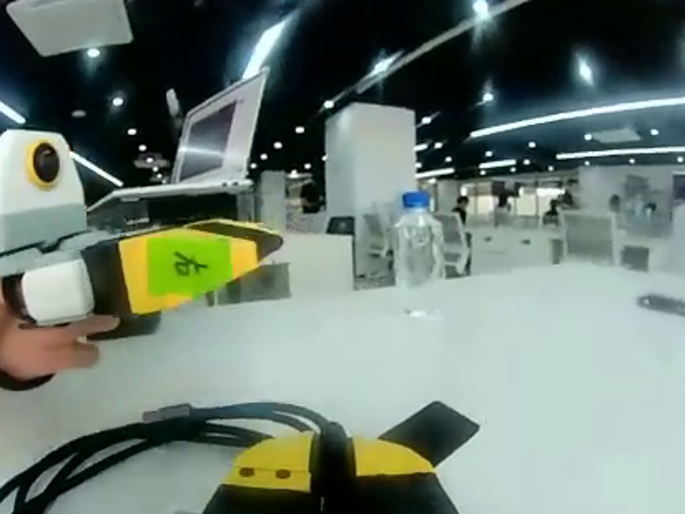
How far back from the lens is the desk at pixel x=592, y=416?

152 millimetres

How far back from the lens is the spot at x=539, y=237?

2296 millimetres

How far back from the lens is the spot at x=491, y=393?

203 millimetres

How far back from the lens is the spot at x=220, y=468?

139 millimetres

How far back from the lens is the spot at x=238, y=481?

70 millimetres

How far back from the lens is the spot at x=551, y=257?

2167 millimetres

